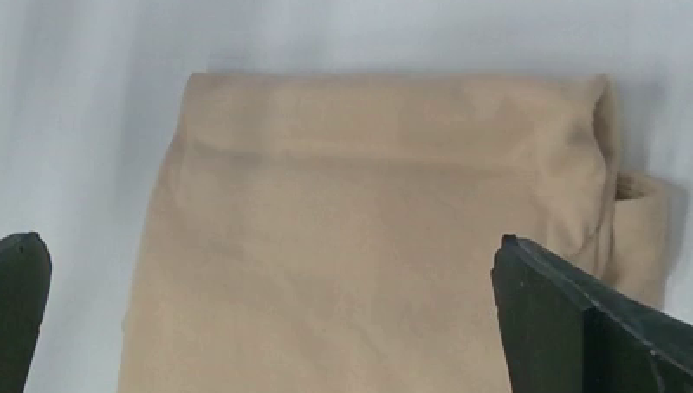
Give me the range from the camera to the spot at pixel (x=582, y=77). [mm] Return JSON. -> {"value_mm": 288}
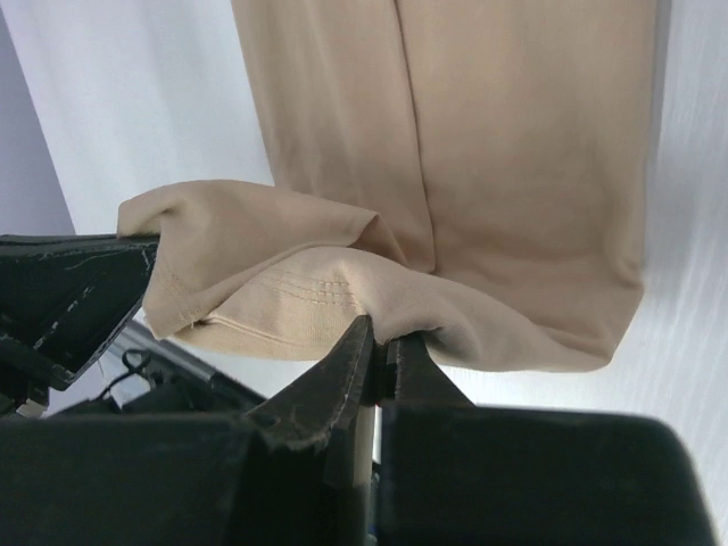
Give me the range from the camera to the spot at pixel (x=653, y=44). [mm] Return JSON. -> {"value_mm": 160}
